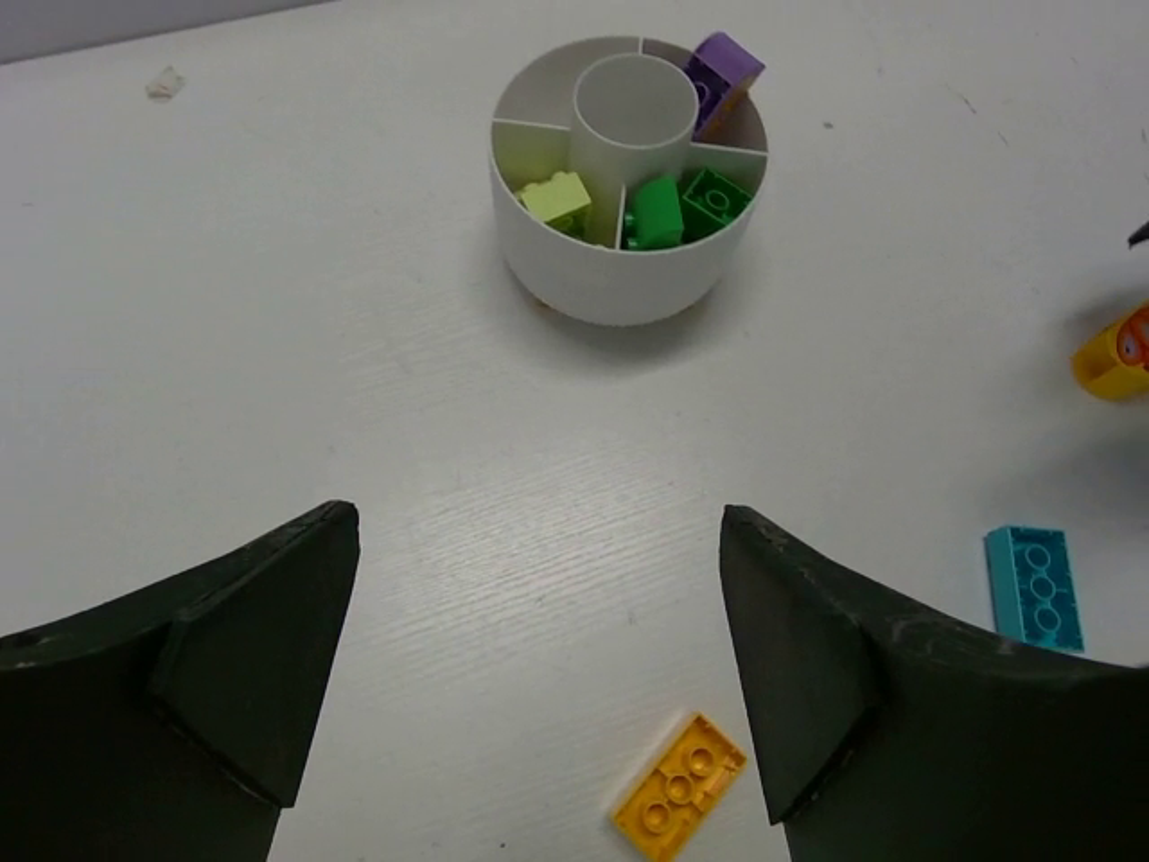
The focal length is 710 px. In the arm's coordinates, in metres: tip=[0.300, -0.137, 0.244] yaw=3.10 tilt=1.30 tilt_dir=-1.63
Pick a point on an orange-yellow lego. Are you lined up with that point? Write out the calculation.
Orange-yellow lego: pixel (675, 794)
Going straight down, the gripper lands at: (524, 651)
Error right in the picture ≈ 0.073 m
Error up in the picture ≈ -0.066 m
Picture right, in the arm's axes = (cos(yaw), sin(yaw)) = (cos(3.10), sin(3.10)) = (-0.999, 0.042)
Picture up, in the arm's axes = (-sin(yaw), cos(yaw)) = (-0.042, -0.999)
Move = error right * picture right + error up * picture up = 0.073 * (-0.999, 0.042) + (-0.066) * (-0.042, -0.999) = (-0.070, 0.069) m
Target = tip + move = (0.300, -0.137) + (-0.070, 0.069) = (0.230, -0.068) m
Length of the move = sqrt((-0.070)^2 + 0.069^2) = 0.098 m
Lined up (within 0.02 m)? 0.098 >= 0.02, so no
